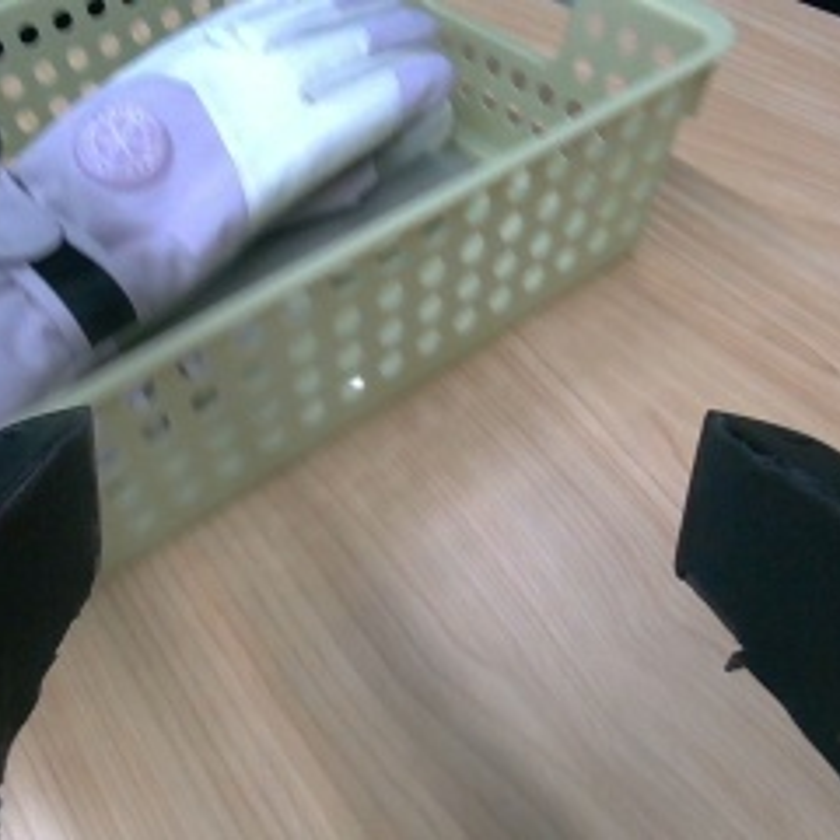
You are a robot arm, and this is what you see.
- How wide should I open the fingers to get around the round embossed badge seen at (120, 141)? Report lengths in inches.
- Roughly 1.2 in.
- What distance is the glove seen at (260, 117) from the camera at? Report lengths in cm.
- Roughly 24.8 cm.
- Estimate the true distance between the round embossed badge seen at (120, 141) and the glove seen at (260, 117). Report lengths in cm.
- Roughly 4.6 cm.
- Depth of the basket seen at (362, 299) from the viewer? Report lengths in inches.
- Roughly 8.1 in.
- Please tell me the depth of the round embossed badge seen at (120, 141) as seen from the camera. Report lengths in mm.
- Roughly 244 mm.
